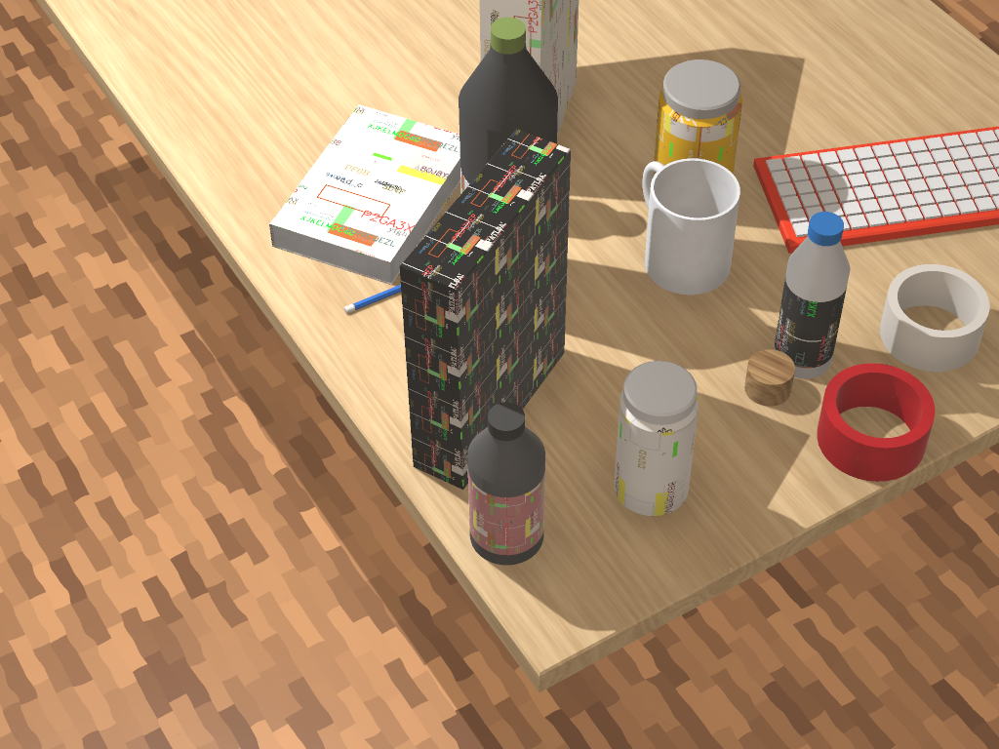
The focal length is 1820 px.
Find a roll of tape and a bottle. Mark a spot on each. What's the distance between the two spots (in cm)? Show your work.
Roll of tape: at (944, 295), depth ≈ 174.4 cm
Bottle: at (506, 488), depth ≈ 148.1 cm
Difference across the image ≈ 45.3 cm
Depth difference = 174.4 - 148.1 = 26.3 cm
Distance = √(difference across the image² + depth difference²) = √(45.3² + 26.3²) = 52.4 cm
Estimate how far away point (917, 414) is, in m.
1.633
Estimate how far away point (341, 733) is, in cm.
225.3
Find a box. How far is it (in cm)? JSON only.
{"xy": [486, 301], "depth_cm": 148.8}
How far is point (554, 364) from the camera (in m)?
1.708
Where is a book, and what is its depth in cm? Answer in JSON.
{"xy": [371, 194], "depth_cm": 181.9}
